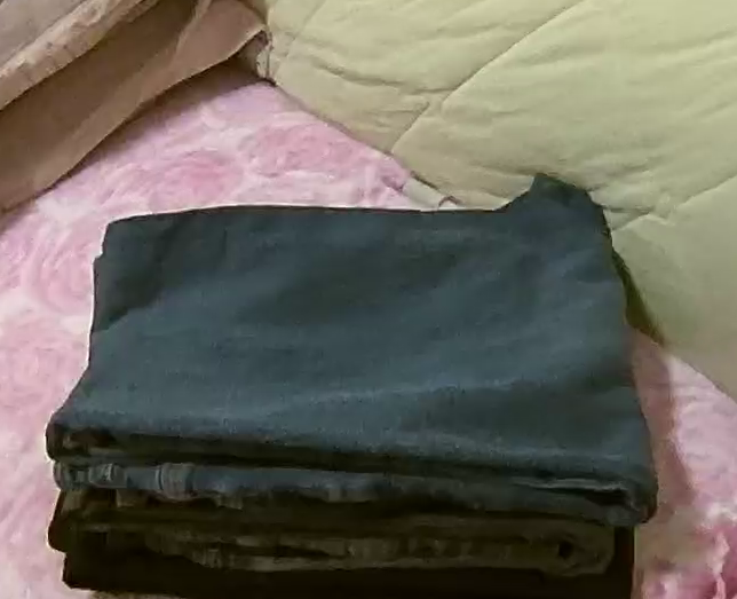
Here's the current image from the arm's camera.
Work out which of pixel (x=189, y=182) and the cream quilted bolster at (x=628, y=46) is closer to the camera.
the cream quilted bolster at (x=628, y=46)
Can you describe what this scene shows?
A neat stack of folded dark clothes or fabric sits on a soft pink patterned surface. Behind it is a pale yellow-green quilted cover or cushion, and some brownish fabric is at the upper left.
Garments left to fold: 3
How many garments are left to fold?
There are 3 garments left to fold.
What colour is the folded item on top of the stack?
The folded item on top is dark blue.
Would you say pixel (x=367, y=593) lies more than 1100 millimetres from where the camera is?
no
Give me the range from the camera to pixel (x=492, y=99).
645 millimetres
